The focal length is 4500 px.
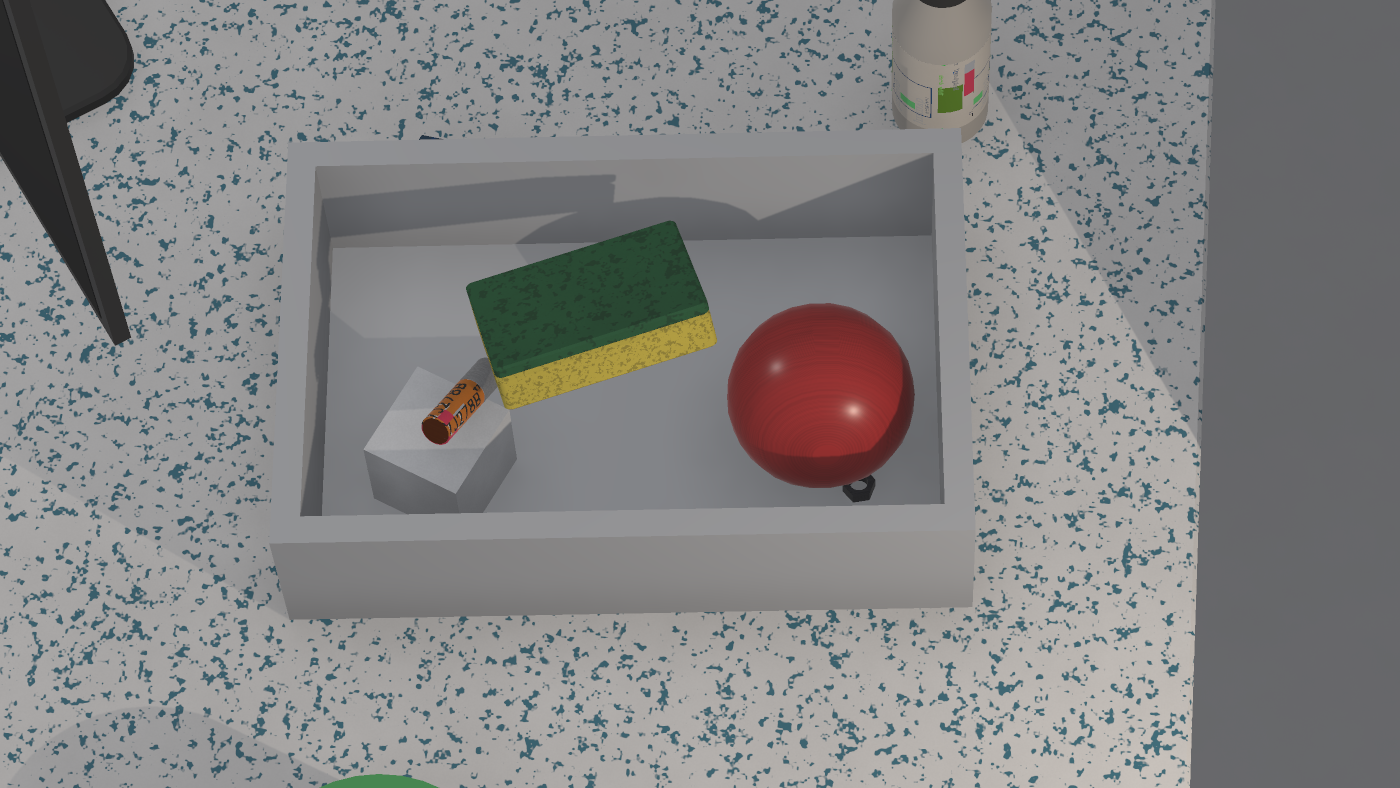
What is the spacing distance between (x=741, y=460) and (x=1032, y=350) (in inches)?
5.61

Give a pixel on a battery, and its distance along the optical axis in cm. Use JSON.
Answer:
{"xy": [460, 403], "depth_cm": 194.8}

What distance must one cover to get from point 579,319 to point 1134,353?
0.262 m

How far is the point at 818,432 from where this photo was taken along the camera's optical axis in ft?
6.351

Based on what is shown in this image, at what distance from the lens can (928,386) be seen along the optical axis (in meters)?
2.018

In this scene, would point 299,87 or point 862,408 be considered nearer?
point 862,408

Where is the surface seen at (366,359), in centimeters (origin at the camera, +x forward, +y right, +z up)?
(203.5, -15.1, 1.6)

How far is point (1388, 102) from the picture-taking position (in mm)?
2973

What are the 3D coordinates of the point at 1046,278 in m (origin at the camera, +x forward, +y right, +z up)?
(2.046, 0.158, 0.053)

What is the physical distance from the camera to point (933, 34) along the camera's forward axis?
200.4cm

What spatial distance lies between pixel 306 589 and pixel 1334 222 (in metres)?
1.157

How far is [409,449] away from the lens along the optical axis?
195.9 cm

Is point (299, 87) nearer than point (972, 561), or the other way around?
point (972, 561)

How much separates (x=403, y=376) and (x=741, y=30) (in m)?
0.240

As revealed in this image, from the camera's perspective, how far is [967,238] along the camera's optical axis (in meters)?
2.058

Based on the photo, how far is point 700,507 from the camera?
78.48 inches

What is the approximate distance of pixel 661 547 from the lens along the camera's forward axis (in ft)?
6.287
